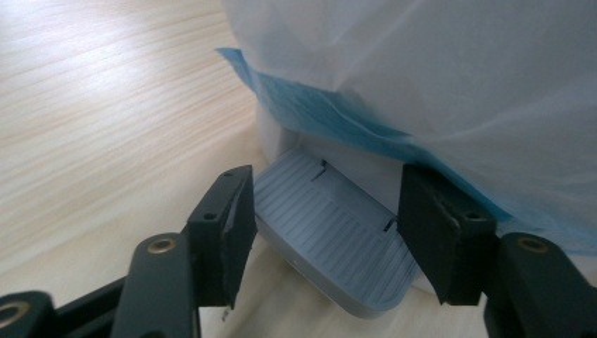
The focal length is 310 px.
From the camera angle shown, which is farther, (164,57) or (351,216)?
(164,57)

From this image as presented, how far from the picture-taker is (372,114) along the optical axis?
0.277 feet

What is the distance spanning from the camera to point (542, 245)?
6.6 cm

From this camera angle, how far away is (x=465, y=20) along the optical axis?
0.072 m

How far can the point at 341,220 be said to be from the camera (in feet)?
0.360

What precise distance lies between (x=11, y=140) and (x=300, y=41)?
147 mm

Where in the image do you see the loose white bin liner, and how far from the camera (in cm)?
(423, 78), 6.9 cm

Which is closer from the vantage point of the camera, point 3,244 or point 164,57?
point 3,244

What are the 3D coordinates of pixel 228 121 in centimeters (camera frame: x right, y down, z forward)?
(-4.1, -2.8, 18.0)

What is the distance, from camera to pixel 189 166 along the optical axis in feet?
0.515

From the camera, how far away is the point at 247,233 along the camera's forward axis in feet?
0.295

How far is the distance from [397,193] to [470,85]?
52mm

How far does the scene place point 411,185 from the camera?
0.090 meters

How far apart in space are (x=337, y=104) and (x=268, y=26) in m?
0.033

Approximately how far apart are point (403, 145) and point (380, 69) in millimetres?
24

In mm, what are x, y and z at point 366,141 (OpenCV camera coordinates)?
(20, -8, 92)

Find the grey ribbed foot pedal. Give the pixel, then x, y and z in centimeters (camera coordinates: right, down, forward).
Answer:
(331, 240), at (1.1, 2.4, 10.2)

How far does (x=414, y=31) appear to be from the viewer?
6.5 centimetres

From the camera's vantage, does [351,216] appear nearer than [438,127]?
No
